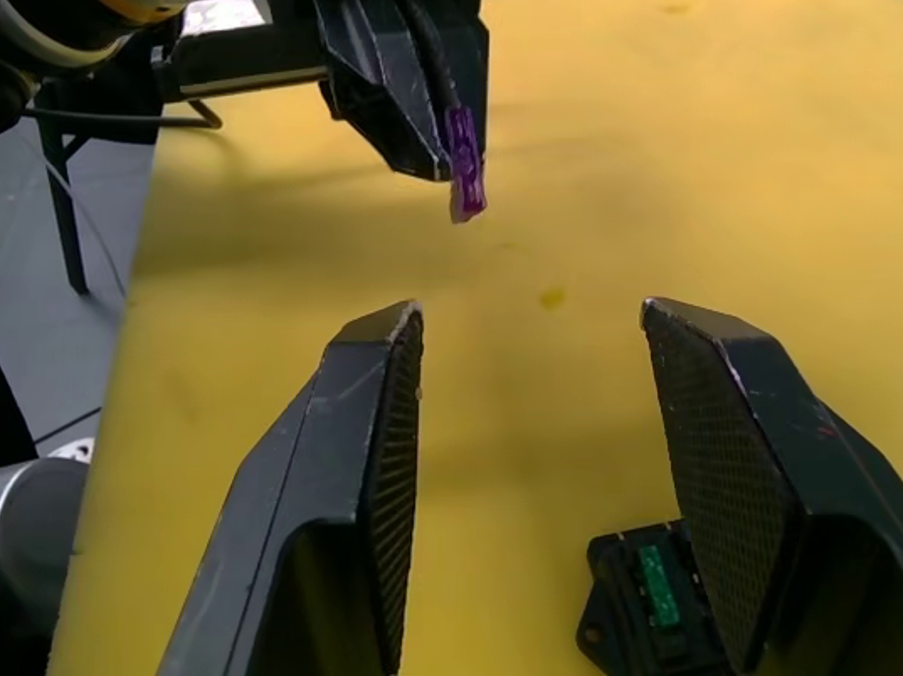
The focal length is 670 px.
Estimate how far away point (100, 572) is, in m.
0.206
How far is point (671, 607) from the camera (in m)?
0.170
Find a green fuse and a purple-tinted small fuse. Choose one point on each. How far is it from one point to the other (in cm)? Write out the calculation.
Green fuse: pixel (665, 607), depth ≈ 17.0 cm
Purple-tinted small fuse: pixel (466, 189), depth ≈ 11.4 cm
Offset in the image plane ≈ 11.2 cm
Depth offset = 17.0 - 11.4 = 5.6 cm
Straight-line distance = sqrt(offset in the image plane^2 + depth offset^2) = sqrt(11.2^2 + 5.6^2) = 12.5 cm
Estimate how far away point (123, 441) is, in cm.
23.7
